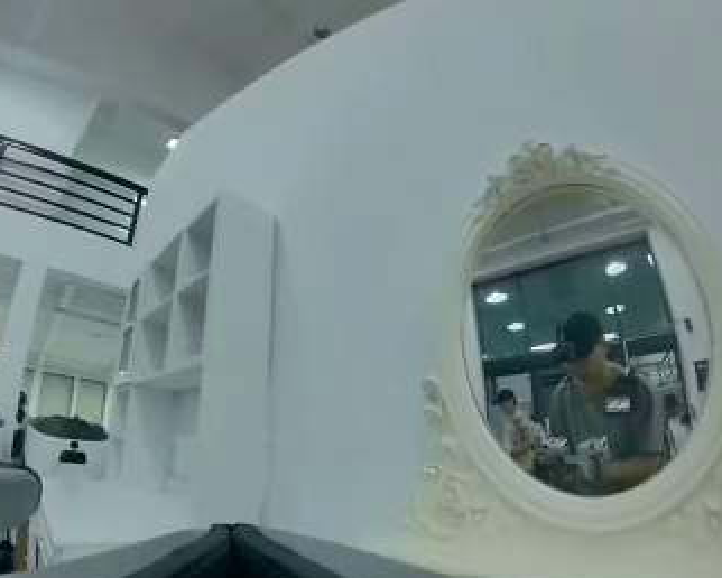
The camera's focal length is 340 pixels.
distant one of pixel (x=7, y=77), pixel (x=317, y=171): pixel (x=7, y=77)
distant one of pixel (x=442, y=453), pixel (x=265, y=140): pixel (x=265, y=140)
distant one of pixel (x=281, y=393), pixel (x=54, y=449): pixel (x=54, y=449)
